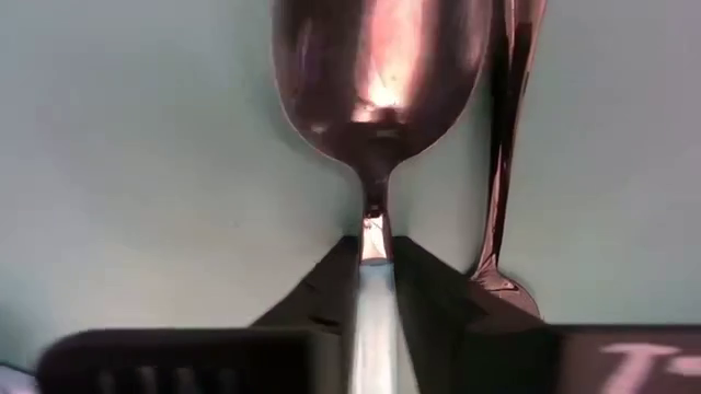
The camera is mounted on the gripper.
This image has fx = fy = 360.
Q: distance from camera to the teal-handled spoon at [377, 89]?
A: About 7.4cm
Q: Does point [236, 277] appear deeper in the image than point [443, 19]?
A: Yep
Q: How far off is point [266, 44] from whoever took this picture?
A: About 7.1cm
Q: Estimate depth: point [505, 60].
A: About 7.3cm
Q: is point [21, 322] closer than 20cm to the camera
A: Yep
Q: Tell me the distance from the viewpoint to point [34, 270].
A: About 11.0cm
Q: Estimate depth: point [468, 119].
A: About 8.2cm
